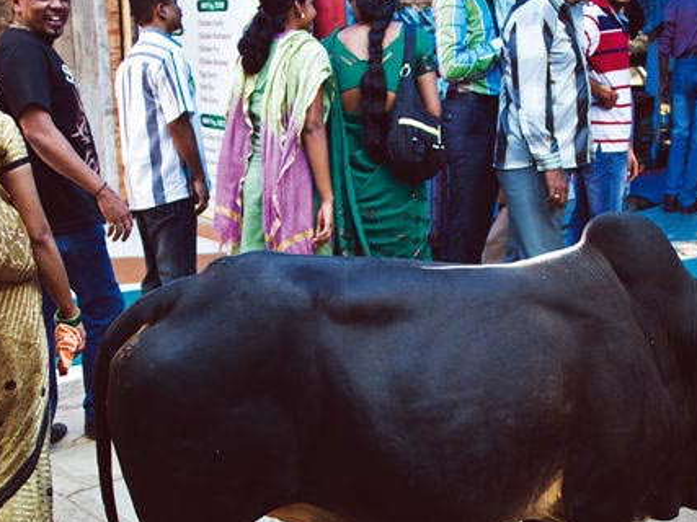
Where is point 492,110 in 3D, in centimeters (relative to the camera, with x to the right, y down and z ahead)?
(79, -82, 551)

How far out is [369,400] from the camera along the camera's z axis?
2.47 meters

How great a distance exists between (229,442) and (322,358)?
31 centimetres

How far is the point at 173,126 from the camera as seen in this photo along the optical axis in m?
4.81

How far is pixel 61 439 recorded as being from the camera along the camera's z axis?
187 inches

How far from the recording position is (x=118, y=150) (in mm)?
9238

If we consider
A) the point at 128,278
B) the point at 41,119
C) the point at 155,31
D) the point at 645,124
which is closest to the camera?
the point at 41,119

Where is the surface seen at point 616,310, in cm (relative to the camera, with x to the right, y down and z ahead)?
(74, 14, 269)

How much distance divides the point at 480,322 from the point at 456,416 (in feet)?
0.86

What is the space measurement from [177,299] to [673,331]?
1367mm

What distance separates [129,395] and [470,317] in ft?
2.89

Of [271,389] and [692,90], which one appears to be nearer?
[271,389]

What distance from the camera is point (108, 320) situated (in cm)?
457

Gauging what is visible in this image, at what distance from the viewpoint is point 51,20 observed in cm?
407

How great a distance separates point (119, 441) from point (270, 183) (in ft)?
7.37

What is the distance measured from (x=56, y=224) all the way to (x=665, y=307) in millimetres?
2678

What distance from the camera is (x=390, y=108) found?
4.56 metres

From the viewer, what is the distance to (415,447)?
248 cm

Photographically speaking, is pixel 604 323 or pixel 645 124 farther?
pixel 645 124

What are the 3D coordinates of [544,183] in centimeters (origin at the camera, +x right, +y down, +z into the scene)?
(99, -39, 499)

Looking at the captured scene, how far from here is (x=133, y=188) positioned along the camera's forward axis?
478 centimetres

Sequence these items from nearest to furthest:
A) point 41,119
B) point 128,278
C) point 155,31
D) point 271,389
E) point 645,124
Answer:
point 271,389 < point 41,119 < point 155,31 < point 128,278 < point 645,124

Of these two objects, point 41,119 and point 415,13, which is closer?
point 41,119
